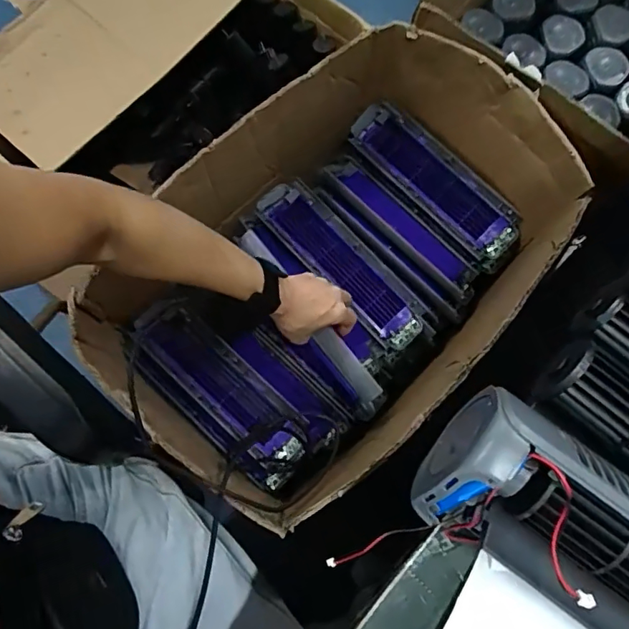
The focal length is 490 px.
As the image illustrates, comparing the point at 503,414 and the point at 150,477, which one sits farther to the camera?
the point at 150,477

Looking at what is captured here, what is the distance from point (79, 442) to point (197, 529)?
0.164 m

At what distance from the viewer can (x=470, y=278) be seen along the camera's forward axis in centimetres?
72.8

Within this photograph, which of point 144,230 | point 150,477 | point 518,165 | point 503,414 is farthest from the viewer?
point 518,165

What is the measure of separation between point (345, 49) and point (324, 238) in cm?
23.5

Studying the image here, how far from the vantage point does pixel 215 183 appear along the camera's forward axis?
597 millimetres

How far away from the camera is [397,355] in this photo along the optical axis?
71.1 cm

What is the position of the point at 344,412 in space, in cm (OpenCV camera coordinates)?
(4.0, 13.0, 64.8)

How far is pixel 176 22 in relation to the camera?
2.674 ft

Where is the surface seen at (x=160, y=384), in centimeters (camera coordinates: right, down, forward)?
(-20.5, 9.3, 65.3)

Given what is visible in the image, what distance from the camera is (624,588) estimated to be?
24.1 cm

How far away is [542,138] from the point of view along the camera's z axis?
1.931ft

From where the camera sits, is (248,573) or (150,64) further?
(150,64)

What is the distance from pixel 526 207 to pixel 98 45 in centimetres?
71.5

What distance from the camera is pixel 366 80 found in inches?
25.83

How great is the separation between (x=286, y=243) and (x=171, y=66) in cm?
40.1

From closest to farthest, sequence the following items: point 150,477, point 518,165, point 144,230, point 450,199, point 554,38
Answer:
point 144,230, point 150,477, point 518,165, point 450,199, point 554,38

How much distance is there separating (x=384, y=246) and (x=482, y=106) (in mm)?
217

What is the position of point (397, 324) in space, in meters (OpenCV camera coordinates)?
(0.114, 0.013, 0.672)

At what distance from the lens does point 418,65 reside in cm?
63.4

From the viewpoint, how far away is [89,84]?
0.807 meters

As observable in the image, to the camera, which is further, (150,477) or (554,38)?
(554,38)

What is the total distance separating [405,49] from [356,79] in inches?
2.74
